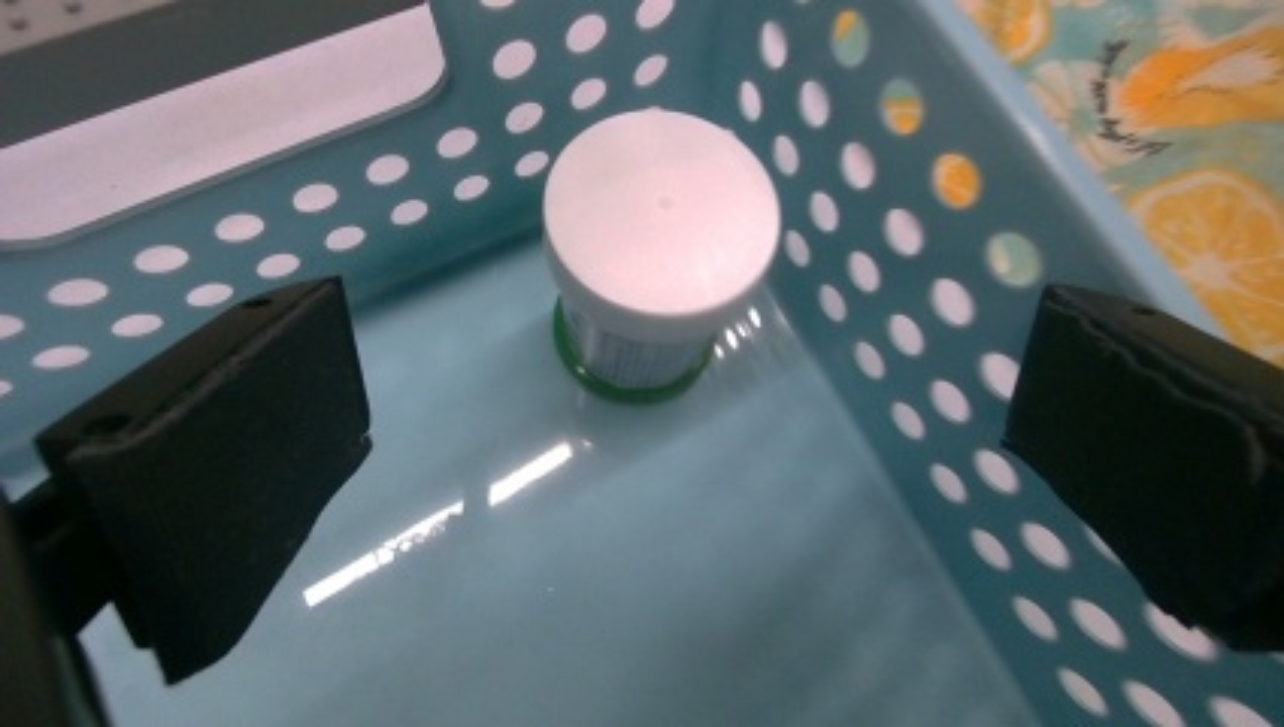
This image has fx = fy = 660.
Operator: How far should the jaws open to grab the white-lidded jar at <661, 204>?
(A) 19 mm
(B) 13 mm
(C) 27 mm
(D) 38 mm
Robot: D
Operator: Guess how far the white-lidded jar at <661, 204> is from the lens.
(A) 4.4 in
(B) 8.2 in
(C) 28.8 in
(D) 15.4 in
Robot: A
